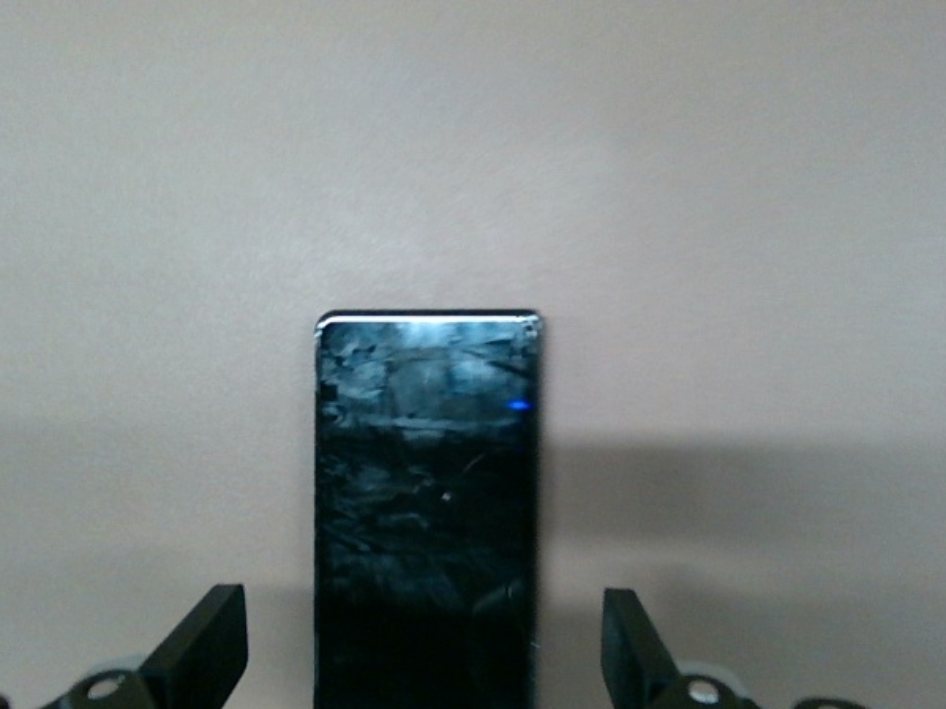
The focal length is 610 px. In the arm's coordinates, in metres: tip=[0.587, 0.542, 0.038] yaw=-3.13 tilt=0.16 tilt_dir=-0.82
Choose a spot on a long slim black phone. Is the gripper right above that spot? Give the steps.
Long slim black phone: pixel (427, 523)
Going straight down, the gripper lands at: (447, 565)
Error right in the image ≈ -0.006 m
Error up in the image ≈ 0.014 m
Image right, in the arm's axes = (cos(yaw), sin(yaw)) = (cos(-3.13), sin(-3.13)) = (-1.000, -0.012)
Image up, in the arm's axes = (-sin(yaw), cos(yaw)) = (0.012, -1.000)
Move = error right * image right + error up * image up = -0.006 * (-1.000, -0.012) + 0.014 * (0.012, -1.000) = (0.006, -0.014) m
Goal = tip + move = (0.587, 0.542) + (0.006, -0.014) = (0.593, 0.528) m
Length of the move = sqrt(0.006^2 + (-0.014)^2) = 0.015 m
Lined up (within 0.02 m)? 0.015 < 0.02, so yes
